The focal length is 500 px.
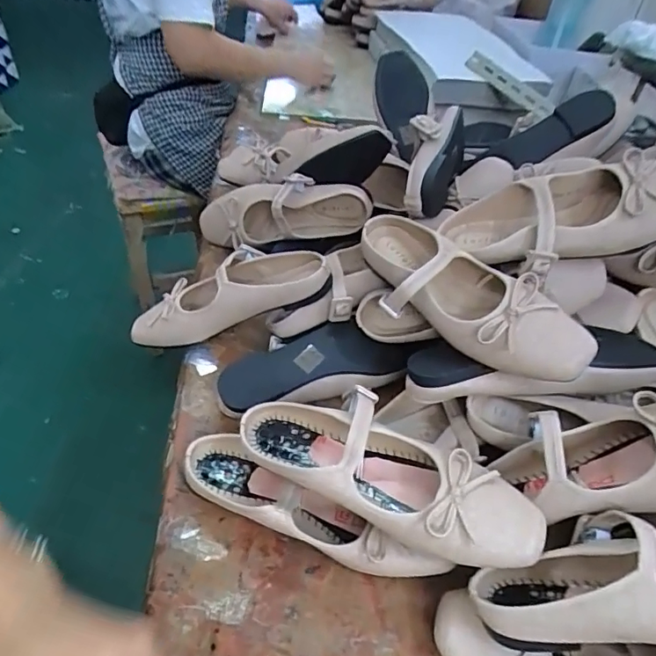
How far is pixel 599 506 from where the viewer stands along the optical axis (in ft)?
1.187

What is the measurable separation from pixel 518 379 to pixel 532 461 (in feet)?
0.242

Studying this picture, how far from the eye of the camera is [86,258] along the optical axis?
1.836 metres

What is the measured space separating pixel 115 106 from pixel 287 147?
2.248 ft

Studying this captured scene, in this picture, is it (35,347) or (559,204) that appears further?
(35,347)

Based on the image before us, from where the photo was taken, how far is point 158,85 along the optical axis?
3.587 feet

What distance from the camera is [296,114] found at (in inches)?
43.57

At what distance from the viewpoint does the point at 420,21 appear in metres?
1.540

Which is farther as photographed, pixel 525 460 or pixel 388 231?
pixel 388 231

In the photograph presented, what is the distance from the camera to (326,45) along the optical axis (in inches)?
61.96

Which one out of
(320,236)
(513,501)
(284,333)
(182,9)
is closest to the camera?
(513,501)

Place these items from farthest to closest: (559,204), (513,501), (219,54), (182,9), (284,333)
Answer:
1. (219,54)
2. (182,9)
3. (284,333)
4. (559,204)
5. (513,501)

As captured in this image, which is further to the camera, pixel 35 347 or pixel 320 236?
pixel 35 347

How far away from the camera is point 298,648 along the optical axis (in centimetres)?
37.7

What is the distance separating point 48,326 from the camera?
1682mm

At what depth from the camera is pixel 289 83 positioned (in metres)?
1.156

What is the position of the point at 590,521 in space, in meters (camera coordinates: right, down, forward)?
(0.194, 0.143, 0.371)

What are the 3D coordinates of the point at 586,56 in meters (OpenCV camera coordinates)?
(0.586, -0.616, 1.141)

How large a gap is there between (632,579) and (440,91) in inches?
37.07

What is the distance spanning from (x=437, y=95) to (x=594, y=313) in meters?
0.698

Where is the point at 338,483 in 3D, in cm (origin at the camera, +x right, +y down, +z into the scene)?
(0.8, 11.6, 37.6)

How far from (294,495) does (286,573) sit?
0.062 meters

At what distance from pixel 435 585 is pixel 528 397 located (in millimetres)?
181
